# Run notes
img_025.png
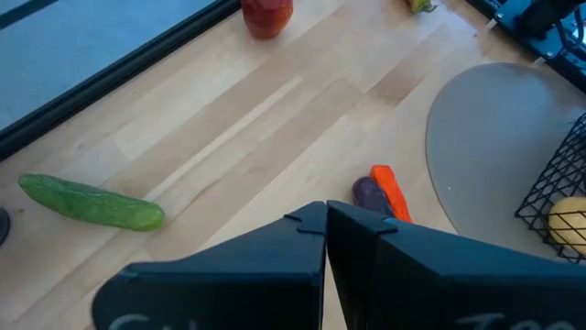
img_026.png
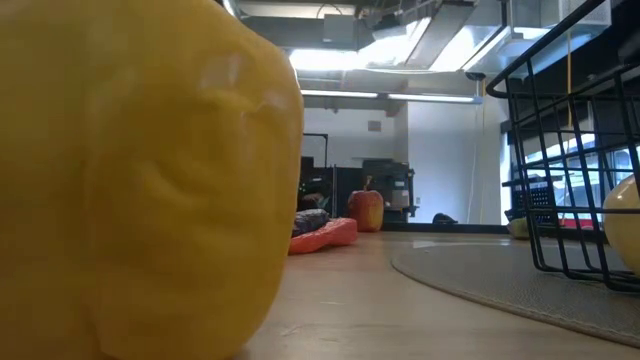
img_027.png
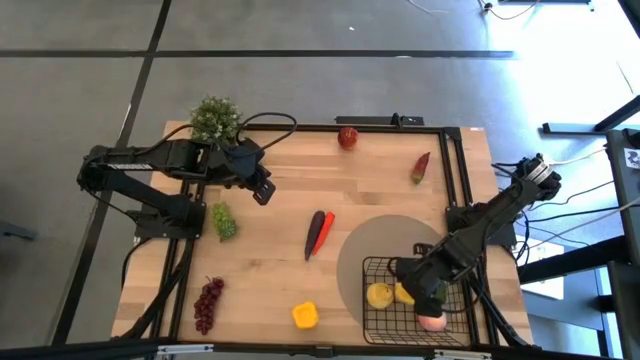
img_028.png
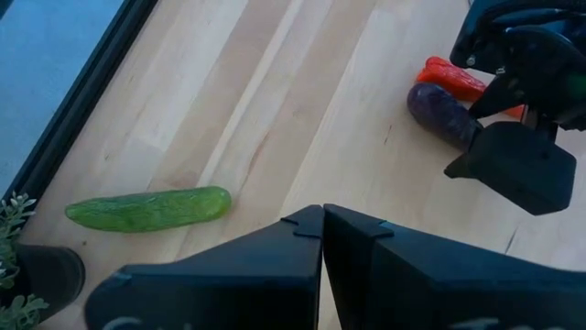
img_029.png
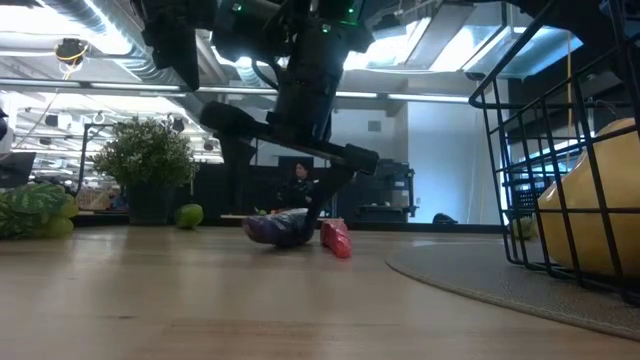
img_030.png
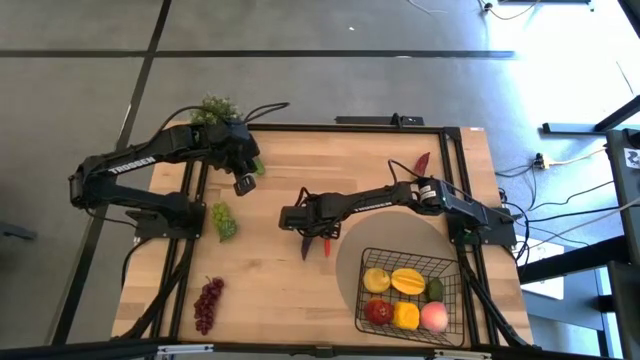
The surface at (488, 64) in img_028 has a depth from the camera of 21cm.
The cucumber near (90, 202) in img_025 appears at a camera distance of 32cm.
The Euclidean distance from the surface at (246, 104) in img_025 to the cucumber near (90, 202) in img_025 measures 23cm.
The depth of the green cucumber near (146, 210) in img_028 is 28cm.
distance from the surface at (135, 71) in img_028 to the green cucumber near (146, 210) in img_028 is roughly 17cm
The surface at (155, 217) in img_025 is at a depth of 33cm.
